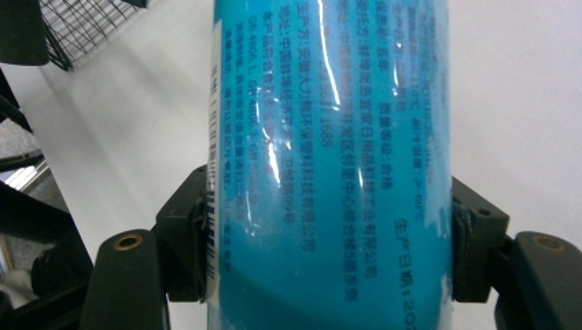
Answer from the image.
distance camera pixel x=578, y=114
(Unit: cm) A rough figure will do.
17 centimeters
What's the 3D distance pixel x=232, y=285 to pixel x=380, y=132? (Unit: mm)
43 millimeters
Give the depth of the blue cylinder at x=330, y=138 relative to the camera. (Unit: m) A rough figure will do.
0.06 meters
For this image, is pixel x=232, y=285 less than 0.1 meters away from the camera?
yes
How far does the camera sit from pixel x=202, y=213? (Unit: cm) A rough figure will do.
7 centimeters
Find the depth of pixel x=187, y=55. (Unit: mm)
252 millimeters
